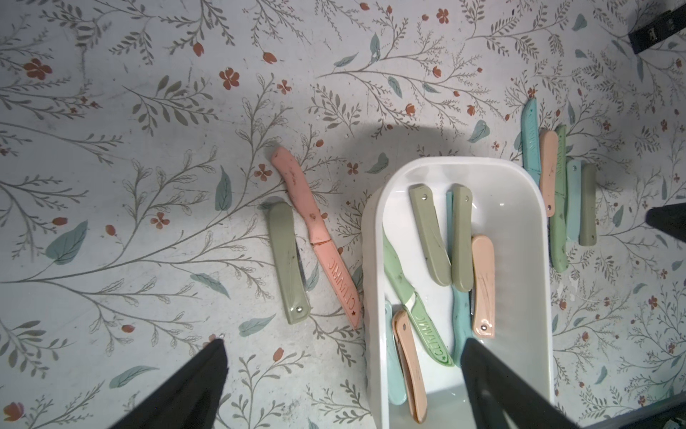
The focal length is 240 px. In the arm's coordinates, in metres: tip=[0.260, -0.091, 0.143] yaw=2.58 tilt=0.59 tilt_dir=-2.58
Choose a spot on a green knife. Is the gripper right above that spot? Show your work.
Green knife: pixel (406, 292)
Going straight down, the gripper lands at: (304, 283)
Error right in the image ≈ 0.098 m
Error up in the image ≈ -0.014 m
Image right, in the arm's axes = (cos(yaw), sin(yaw)) = (cos(2.58), sin(2.58)) = (-0.846, 0.533)
Image up, in the arm's axes = (-sin(yaw), cos(yaw)) = (-0.533, -0.846)
Move = error right * image right + error up * image up = 0.098 * (-0.846, 0.533) + (-0.014) * (-0.533, -0.846) = (-0.075, 0.064) m
New position = tip + move = (0.260, -0.091) + (-0.075, 0.064) = (0.185, -0.027) m
Length of the move = sqrt((-0.075)^2 + 0.064^2) = 0.099 m
Lined up (within 0.02 m)? 0.099 >= 0.02, so no
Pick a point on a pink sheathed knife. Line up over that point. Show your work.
Pink sheathed knife: pixel (287, 164)
Going straight down, the gripper lands at: (304, 283)
Error right in the image ≈ -0.017 m
Error up in the image ≈ 0.096 m
Image right, in the arm's axes = (cos(yaw), sin(yaw)) = (cos(2.58), sin(2.58)) = (-0.846, 0.533)
Image up, in the arm's axes = (-sin(yaw), cos(yaw)) = (-0.533, -0.846)
Move = error right * image right + error up * image up = -0.017 * (-0.846, 0.533) + 0.096 * (-0.533, -0.846) = (-0.037, -0.090) m
New position = tip + move = (0.260, -0.091) + (-0.037, -0.090) = (0.223, -0.181) m
Length of the move = sqrt((-0.037)^2 + (-0.090)^2) = 0.097 m
Lined up before the move (within 0.02 m)? 0.097 >= 0.02, so no
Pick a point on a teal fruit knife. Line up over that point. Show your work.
Teal fruit knife: pixel (530, 117)
Going straight down, the gripper lands at: (304, 283)
Error right in the image ≈ 0.268 m
Error up in the image ≈ 0.169 m
Image right, in the arm's axes = (cos(yaw), sin(yaw)) = (cos(2.58), sin(2.58)) = (-0.846, 0.533)
Image up, in the arm's axes = (-sin(yaw), cos(yaw)) = (-0.533, -0.846)
Move = error right * image right + error up * image up = 0.268 * (-0.846, 0.533) + 0.169 * (-0.533, -0.846) = (-0.317, 0.000) m
New position = tip + move = (0.260, -0.091) + (-0.317, 0.000) = (-0.057, -0.091) m
Length of the move = sqrt((-0.317)^2 + 0.000^2) = 0.317 m
Lined up before the move (within 0.02 m)? 0.317 >= 0.02, so no
